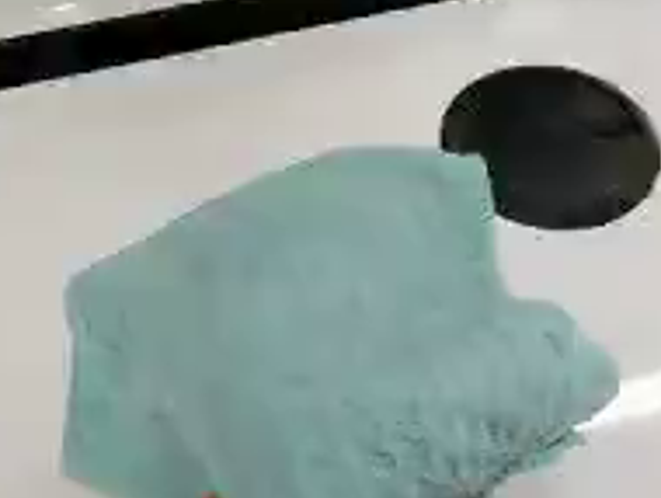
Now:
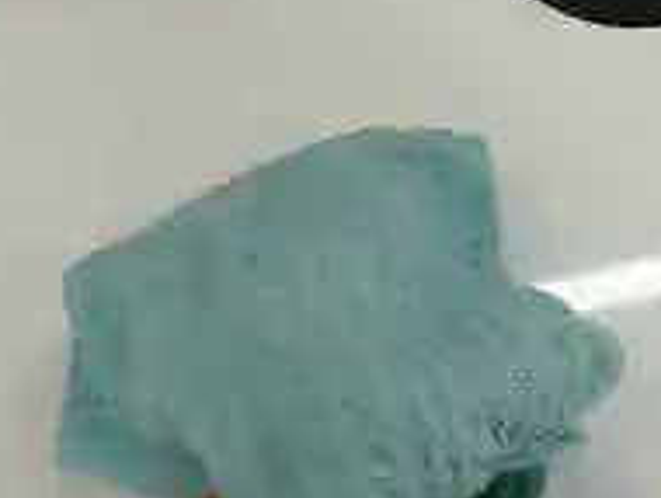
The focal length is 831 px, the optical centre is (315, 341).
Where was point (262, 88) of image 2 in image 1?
hidden
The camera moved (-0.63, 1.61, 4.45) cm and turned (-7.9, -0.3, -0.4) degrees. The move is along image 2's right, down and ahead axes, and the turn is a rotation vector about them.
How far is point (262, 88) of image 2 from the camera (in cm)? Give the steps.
In image 1: hidden, so can't triangulate
Estimated depth ≈ 26.5 cm
